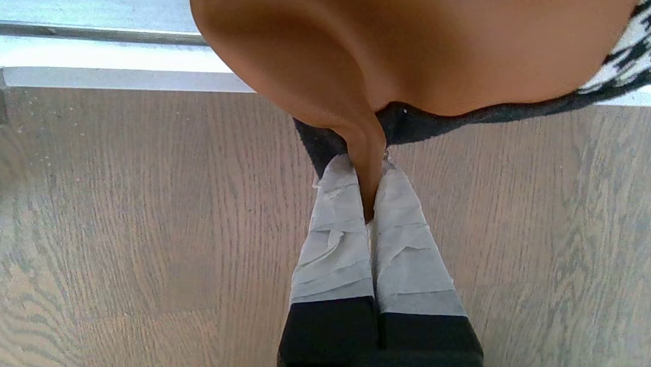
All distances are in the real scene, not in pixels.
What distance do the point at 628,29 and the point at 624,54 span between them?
13 mm

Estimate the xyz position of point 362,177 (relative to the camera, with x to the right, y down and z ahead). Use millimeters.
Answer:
(13, -2, 135)

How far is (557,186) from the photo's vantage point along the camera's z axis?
41.9 cm

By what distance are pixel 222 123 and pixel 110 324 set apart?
22.6 centimetres

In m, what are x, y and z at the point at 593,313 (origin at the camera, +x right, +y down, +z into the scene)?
(0.352, 0.171, 0.497)

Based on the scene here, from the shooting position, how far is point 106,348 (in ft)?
1.230

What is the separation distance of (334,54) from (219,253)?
0.270 meters

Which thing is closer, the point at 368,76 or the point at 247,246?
the point at 368,76

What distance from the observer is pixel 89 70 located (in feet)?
0.782

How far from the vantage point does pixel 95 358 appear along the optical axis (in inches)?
14.82

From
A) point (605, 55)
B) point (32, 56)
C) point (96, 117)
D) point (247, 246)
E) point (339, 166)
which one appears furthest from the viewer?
point (247, 246)

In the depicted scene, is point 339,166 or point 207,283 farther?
point 207,283

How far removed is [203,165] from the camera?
33.6 cm

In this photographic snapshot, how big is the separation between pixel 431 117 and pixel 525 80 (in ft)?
0.148

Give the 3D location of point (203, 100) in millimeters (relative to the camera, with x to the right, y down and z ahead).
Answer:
(-101, -69, 318)

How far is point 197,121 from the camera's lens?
323mm

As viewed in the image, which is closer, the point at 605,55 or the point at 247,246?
the point at 605,55

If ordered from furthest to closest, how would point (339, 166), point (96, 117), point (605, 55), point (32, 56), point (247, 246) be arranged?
1. point (247, 246)
2. point (96, 117)
3. point (32, 56)
4. point (605, 55)
5. point (339, 166)

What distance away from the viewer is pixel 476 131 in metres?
0.378

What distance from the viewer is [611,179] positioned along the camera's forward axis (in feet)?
1.413

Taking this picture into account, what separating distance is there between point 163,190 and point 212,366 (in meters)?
0.204

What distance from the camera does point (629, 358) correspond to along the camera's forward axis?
542 mm
